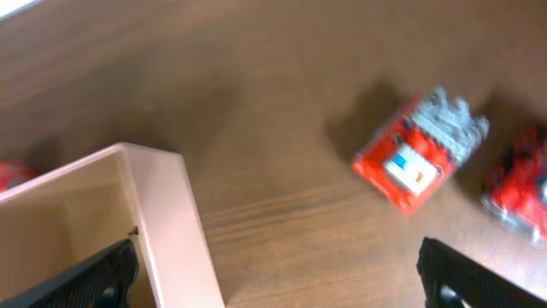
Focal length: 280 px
- Along the line the hand is pointing, how far ahead of the fingertips does the toy car at pixel (426, 142) lie in centimeters?
- 13.4 cm
- is the toy car at pixel (426, 142) on the gripper's right side
Write 1 for yes and 0 for no.
- 1
